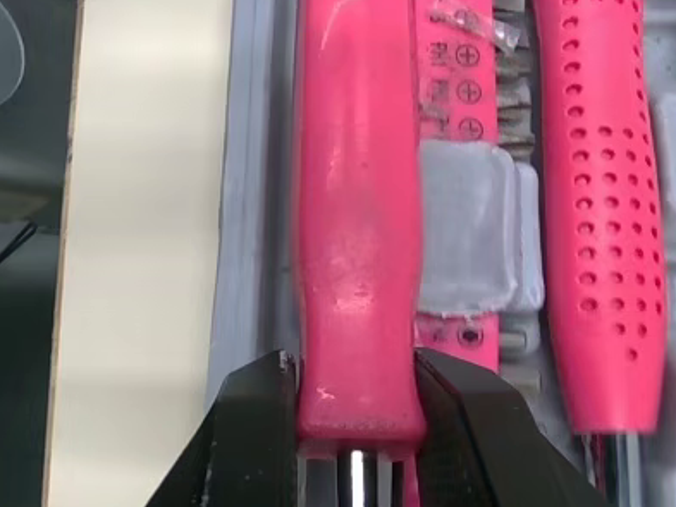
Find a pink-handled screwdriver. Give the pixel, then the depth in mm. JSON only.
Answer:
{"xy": [356, 241], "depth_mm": 97}

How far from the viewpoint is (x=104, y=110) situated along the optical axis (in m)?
0.14

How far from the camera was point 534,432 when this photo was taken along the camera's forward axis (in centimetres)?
7.2

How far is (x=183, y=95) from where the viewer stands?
145mm

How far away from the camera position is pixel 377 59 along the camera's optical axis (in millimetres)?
108

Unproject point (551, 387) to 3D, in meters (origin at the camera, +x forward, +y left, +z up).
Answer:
(0.124, -0.039, -0.025)

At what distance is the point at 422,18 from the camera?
0.14 m

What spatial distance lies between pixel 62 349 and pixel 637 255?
0.11m

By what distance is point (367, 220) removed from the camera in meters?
0.10

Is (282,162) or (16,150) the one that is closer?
(282,162)

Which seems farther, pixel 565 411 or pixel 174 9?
pixel 174 9

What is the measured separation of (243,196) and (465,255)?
4.1 centimetres

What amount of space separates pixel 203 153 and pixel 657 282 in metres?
0.09

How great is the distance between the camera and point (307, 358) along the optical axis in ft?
0.30

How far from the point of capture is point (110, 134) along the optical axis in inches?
5.64

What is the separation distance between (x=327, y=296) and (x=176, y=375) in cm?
5.1

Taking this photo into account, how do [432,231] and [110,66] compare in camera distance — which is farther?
[110,66]

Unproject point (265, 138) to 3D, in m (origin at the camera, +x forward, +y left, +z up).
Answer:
(0.129, 0.014, 0.021)
